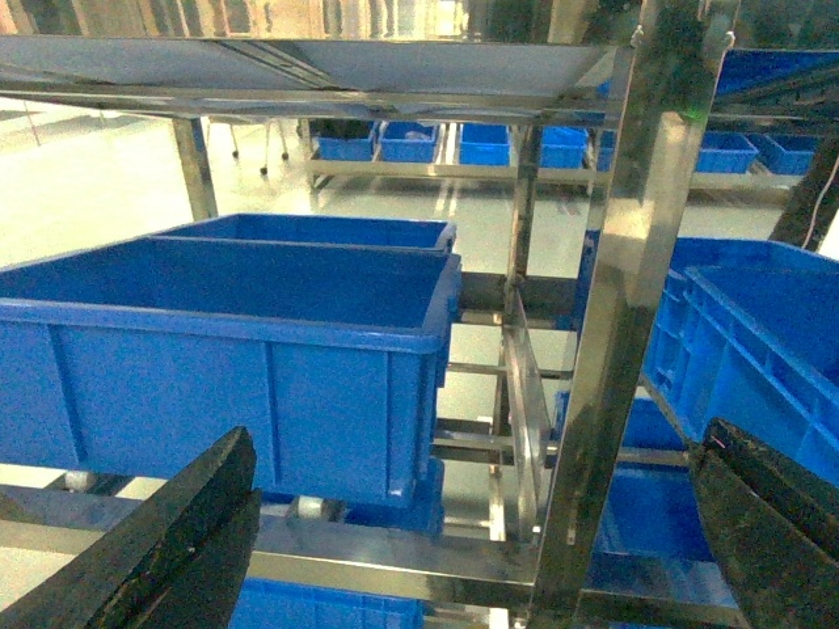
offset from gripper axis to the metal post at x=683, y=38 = Right: 9.6cm, up: 6.3cm.
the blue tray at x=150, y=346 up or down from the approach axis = Down.
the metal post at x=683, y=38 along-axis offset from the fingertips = 17.5cm.
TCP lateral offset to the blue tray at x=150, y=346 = Left: 24.4cm.
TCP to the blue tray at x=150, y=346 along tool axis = 30.0cm.
